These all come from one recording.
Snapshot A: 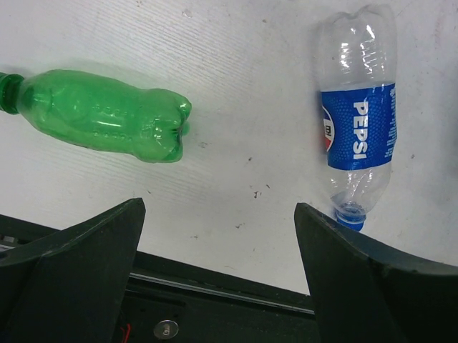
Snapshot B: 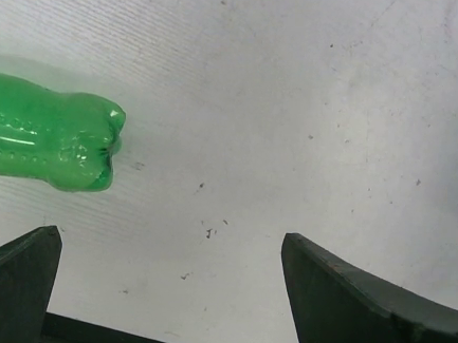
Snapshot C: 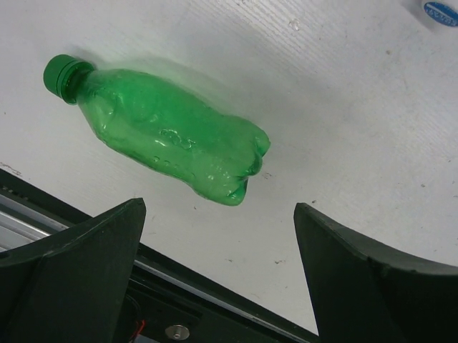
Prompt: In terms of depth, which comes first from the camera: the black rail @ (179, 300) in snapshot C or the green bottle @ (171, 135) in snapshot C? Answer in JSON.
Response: {"result": "green bottle"}

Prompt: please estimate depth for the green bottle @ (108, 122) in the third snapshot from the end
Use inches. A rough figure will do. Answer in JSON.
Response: {"result_in": 8}

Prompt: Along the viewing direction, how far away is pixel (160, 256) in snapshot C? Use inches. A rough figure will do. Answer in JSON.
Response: {"result_in": 12}

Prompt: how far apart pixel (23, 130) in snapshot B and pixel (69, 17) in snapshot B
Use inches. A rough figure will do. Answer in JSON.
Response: {"result_in": 4}

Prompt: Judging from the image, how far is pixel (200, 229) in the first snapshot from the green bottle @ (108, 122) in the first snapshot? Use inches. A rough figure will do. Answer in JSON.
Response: {"result_in": 6}

